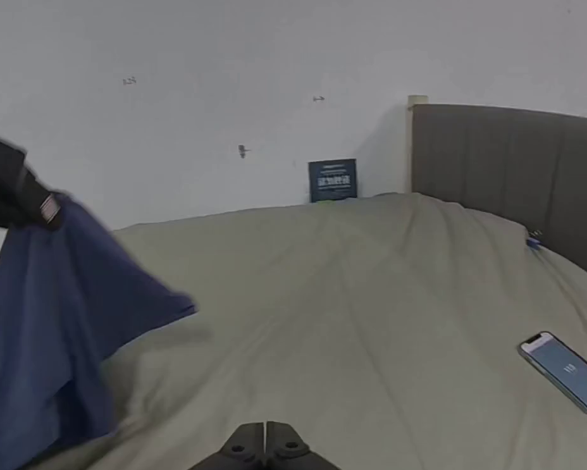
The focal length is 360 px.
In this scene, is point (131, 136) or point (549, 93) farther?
point (549, 93)

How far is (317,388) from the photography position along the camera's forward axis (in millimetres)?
384

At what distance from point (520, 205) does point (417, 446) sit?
0.634 metres

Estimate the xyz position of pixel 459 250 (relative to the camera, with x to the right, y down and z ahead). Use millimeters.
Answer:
(335, 26, 679)

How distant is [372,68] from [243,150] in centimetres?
54.2

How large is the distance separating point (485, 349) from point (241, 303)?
0.373m

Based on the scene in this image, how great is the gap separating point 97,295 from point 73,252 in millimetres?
53

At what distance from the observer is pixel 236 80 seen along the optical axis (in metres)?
1.101

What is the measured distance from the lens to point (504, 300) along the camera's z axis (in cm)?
51.9

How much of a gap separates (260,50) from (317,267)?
31.44 inches

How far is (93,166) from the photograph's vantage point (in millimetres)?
1068

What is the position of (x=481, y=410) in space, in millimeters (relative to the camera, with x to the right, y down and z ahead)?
(212, 186, 331)

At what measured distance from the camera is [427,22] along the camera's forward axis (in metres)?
1.161

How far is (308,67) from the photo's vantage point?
1.137 m

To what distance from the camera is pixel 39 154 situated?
1.003 m

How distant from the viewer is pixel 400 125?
126.9 cm

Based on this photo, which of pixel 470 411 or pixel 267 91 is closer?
pixel 470 411

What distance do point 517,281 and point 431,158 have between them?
612 millimetres

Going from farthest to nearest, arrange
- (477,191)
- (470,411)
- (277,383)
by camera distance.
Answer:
(477,191) → (277,383) → (470,411)

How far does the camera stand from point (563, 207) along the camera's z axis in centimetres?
59.1

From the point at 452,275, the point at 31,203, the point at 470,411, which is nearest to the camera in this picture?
the point at 31,203

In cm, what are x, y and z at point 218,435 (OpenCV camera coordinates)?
(-7.4, 20.2, 32.0)

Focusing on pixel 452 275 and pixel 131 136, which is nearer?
pixel 452 275
